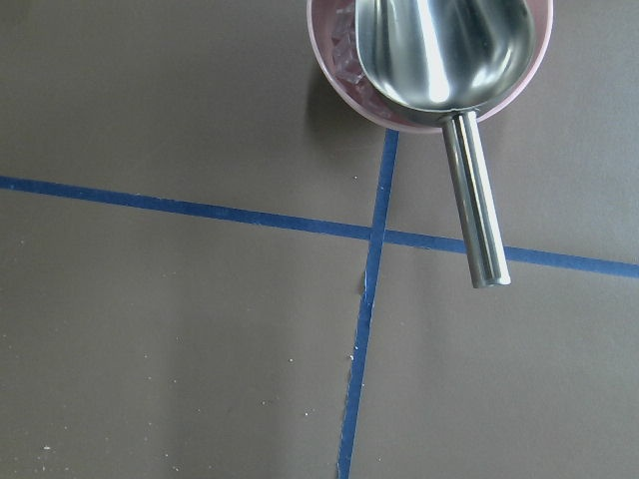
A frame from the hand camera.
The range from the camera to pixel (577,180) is 0.347 m.
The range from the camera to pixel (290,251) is 0.354 m.
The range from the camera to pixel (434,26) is 0.272 m.
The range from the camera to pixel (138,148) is 0.358 m.
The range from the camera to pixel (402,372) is 0.351 m.
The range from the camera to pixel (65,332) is 0.360 m.
